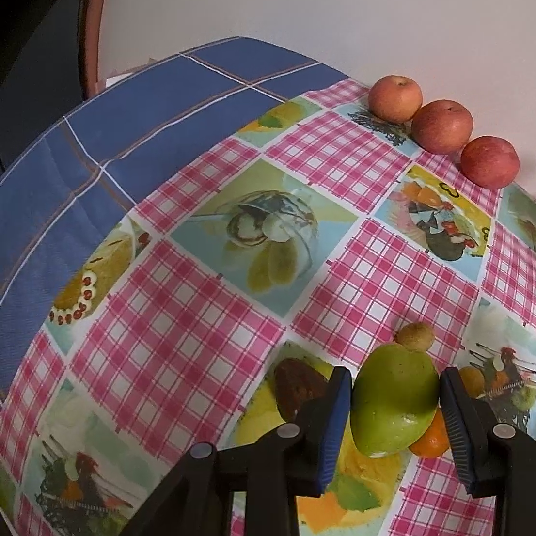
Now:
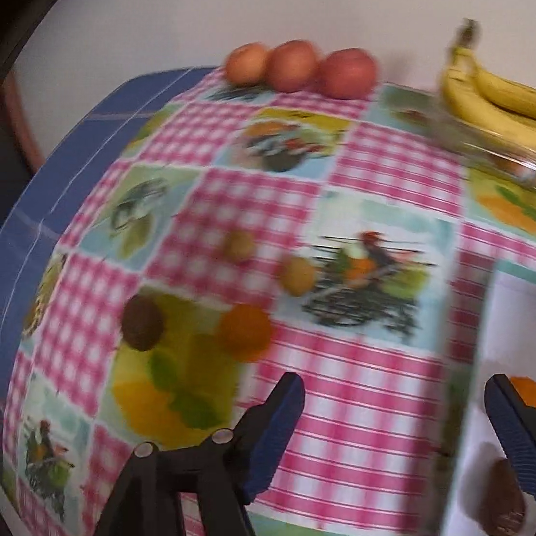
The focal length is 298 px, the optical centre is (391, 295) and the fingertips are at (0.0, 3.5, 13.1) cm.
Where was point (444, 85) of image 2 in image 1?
out of view
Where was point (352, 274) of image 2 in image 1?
[495, 384]
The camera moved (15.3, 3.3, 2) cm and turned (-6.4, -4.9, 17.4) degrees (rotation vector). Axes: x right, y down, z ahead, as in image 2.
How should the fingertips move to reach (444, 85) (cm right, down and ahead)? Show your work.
In image 1: out of view, so can't triangulate
Depth by eye ≈ 23.5 cm
Right of the camera ≈ 5.1 cm
Down from the camera ≈ -20.6 cm
Offset = (right, down, depth) − fingertips = (5.1, -20.6, 23.5) − (0.0, 3.5, 13.1) = (5.1, -24.1, 10.4) cm
Would the fingertips close on that exact spot? no
